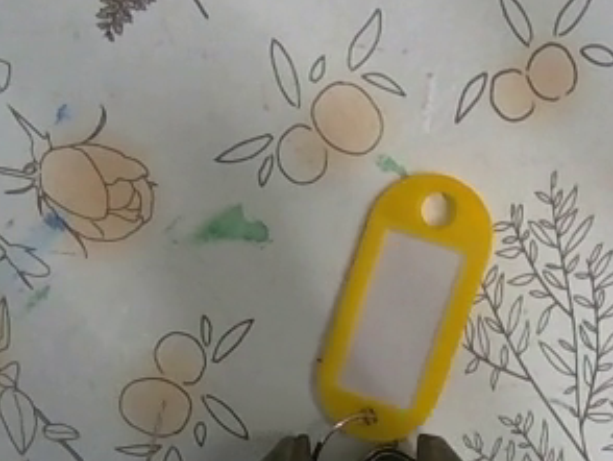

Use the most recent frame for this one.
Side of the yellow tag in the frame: right.
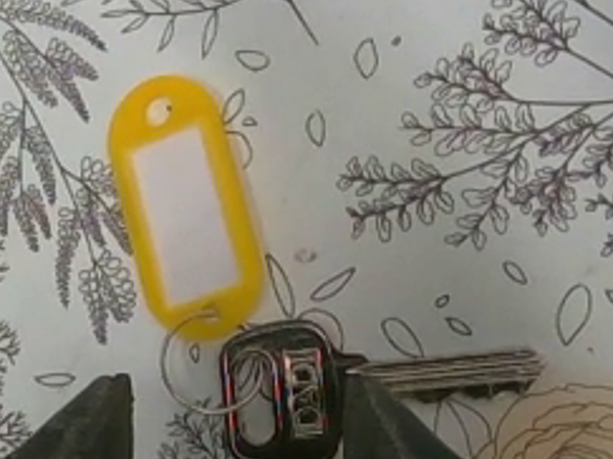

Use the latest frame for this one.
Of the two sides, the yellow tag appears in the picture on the left.
